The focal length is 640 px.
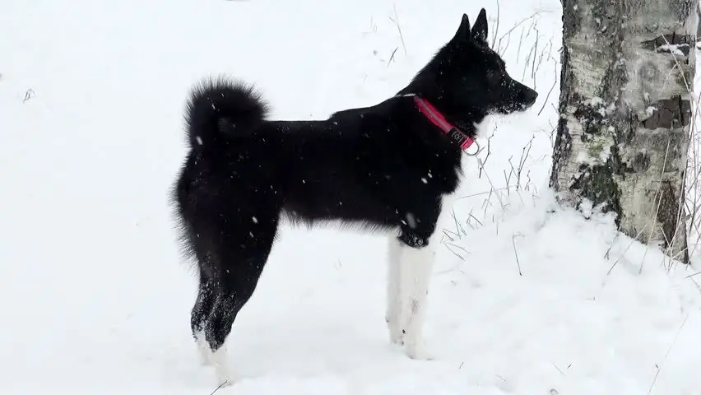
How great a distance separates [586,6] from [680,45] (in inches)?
17.7

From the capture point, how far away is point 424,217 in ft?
9.37

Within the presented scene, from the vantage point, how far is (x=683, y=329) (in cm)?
272

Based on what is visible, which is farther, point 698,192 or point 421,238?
point 698,192

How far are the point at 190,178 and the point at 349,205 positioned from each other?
2.33 feet

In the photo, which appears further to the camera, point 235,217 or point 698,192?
point 698,192

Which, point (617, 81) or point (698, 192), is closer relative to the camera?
point (617, 81)

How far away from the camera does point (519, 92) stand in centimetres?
303

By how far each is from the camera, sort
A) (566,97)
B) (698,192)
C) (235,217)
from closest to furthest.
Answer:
(235,217)
(566,97)
(698,192)

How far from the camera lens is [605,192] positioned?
3129mm

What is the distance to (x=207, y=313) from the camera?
2855mm

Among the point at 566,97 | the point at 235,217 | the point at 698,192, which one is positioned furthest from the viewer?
the point at 698,192

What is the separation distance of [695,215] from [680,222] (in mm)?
516

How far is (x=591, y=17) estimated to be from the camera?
2982mm

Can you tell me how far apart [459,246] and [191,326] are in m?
1.55

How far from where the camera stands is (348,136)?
2.85 meters

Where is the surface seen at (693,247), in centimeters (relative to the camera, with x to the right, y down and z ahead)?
(174, 25, 323)

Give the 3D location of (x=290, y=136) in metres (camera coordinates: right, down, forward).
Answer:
(-0.26, -0.27, 2.78)

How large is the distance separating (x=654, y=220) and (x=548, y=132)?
2.01m

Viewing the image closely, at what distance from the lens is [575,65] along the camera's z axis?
3.10m

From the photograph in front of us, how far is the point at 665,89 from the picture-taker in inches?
114

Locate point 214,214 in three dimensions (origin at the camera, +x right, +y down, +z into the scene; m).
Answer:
(-0.57, 0.07, 2.67)

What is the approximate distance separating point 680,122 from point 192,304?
2667 millimetres
